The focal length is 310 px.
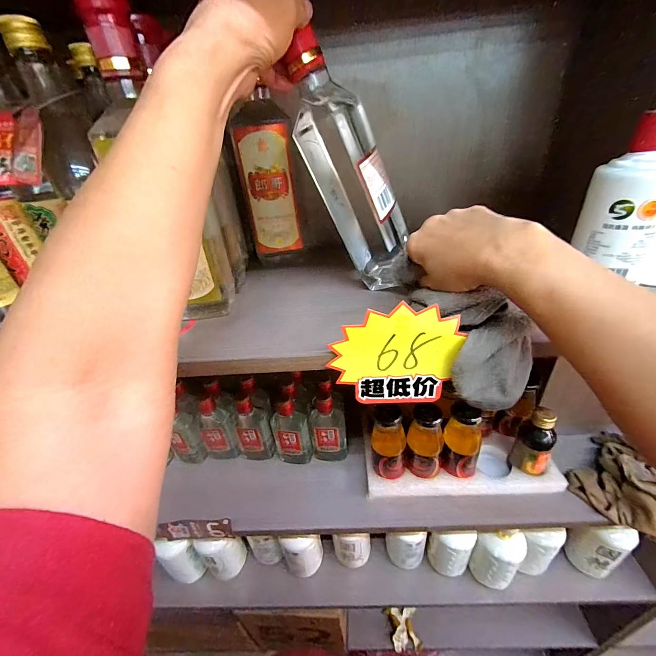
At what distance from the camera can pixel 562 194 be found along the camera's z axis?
43.6 cm

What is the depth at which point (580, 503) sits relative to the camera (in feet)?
1.470

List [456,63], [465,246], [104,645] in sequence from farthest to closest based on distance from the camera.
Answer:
[456,63] > [465,246] > [104,645]

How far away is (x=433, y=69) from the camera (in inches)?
16.00

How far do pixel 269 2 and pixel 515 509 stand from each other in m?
0.637

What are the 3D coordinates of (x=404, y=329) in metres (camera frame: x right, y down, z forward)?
(0.064, 0.001, 0.261)

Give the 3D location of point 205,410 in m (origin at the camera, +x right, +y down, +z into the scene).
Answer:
(-0.197, 0.133, 0.502)

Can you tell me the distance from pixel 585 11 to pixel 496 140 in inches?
5.50

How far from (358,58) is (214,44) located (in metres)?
0.313

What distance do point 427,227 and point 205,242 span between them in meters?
0.215

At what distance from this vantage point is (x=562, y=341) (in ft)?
0.698

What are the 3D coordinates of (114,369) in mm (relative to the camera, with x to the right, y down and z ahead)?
(-106, 21, 155)

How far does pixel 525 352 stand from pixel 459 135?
355 millimetres

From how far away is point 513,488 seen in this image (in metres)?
0.463

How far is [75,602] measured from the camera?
0.122 m

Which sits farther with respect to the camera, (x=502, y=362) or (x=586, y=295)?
(x=502, y=362)

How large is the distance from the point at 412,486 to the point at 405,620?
636 mm

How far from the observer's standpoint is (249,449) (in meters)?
0.540

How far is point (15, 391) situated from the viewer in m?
0.132

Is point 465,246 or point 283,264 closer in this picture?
point 465,246

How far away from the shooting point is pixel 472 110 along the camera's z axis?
432 mm

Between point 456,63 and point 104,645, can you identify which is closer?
point 104,645

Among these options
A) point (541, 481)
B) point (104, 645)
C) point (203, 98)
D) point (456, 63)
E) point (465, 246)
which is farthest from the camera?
point (541, 481)
